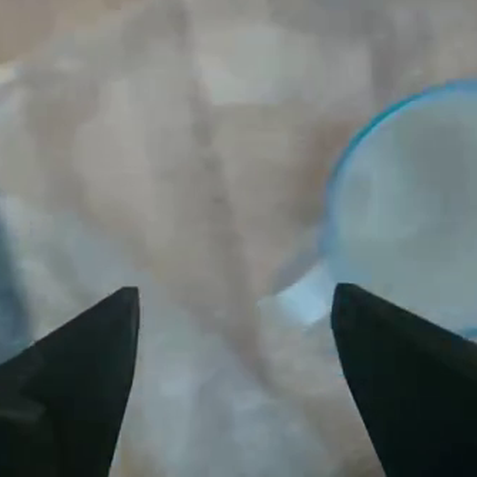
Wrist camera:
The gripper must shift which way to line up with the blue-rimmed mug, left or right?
right

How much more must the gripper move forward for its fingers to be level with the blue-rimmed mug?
about 0.13 m

